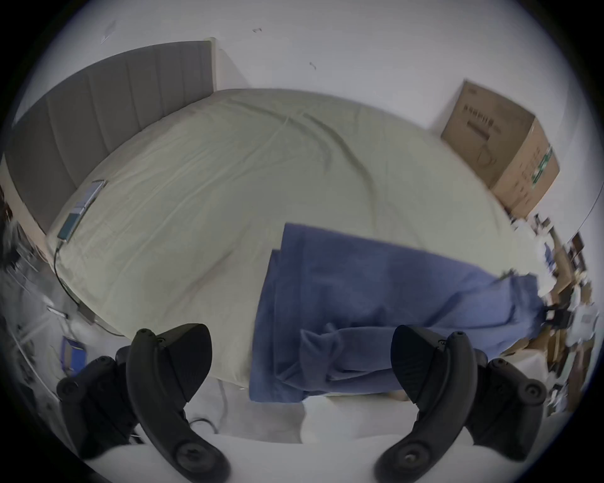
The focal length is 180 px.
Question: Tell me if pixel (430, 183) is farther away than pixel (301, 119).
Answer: No

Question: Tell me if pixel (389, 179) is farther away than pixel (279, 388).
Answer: Yes

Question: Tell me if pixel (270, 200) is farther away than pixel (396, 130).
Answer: No

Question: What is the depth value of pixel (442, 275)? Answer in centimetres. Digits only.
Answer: 18.6

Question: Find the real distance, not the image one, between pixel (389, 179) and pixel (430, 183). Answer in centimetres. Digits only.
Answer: 14.0

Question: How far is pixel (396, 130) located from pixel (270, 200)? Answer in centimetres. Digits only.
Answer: 66.7

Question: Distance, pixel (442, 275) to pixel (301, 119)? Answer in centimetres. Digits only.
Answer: 50.4

